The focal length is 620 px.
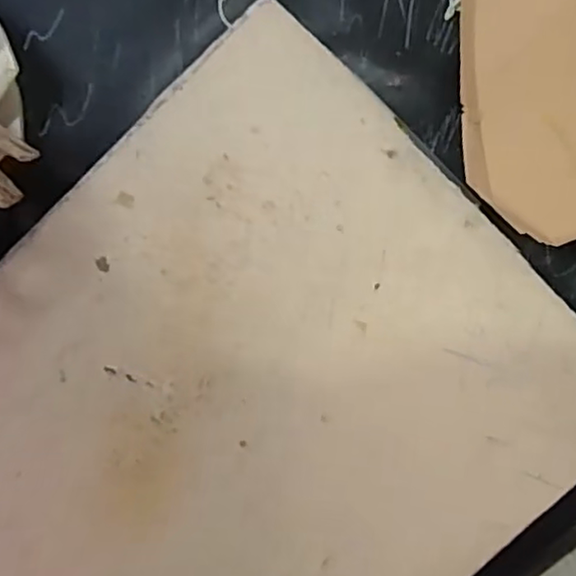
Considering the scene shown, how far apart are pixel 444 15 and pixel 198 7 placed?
13.8 cm

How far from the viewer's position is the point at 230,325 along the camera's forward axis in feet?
1.109

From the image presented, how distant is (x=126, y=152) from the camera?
0.351 metres

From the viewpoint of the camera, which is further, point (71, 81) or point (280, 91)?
point (71, 81)

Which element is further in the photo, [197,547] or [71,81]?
[71,81]

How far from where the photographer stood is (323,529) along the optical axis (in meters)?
0.331

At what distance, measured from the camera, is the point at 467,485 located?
1.045ft

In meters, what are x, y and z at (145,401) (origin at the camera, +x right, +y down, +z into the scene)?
(-0.073, 0.062, 0.350)

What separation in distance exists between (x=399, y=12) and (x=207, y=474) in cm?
27.5

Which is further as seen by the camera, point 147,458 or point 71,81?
point 71,81

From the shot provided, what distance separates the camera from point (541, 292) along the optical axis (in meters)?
0.307

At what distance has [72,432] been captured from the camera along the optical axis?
35.8 centimetres

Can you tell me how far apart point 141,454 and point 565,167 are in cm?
27.0

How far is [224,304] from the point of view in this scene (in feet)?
1.114

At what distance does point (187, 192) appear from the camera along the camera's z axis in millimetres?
344

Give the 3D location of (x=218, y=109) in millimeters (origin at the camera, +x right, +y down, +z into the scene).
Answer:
(-33, -93, 342)

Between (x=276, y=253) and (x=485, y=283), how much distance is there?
0.363 ft

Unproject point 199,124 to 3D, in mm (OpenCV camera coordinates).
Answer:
(-43, -86, 343)

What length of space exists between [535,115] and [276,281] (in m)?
0.157

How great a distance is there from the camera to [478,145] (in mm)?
311

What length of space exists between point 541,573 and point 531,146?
0.900ft
